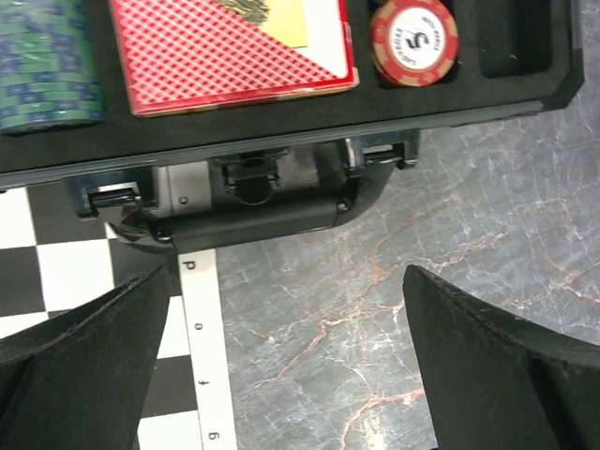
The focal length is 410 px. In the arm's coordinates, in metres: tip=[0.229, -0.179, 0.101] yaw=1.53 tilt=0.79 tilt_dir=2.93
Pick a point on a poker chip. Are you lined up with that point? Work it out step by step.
Poker chip: at (412, 23)
Spot straight below the gripper: (261, 241)
Gap right in the image ≈ 0.062 m
Gap up in the image ≈ 0.104 m
Image right, in the arm's axes = (cos(yaw), sin(yaw)) = (cos(1.53), sin(1.53)) = (0.041, 0.999)
Image up, in the arm's axes = (-sin(yaw), cos(yaw)) = (-0.999, 0.041)
Move = gap right × image right + gap up × image up = 0.062 × (0.041, 0.999) + 0.104 × (-0.999, 0.041) = (-0.101, 0.066) m
Target = tip + move = (0.229, -0.179) + (-0.101, 0.066) = (0.128, -0.113) m
Distance to move = √((-0.101)² + 0.066²) = 0.121 m
Lined up (within 0.02 m)? 0.121 ≥ 0.02, so no
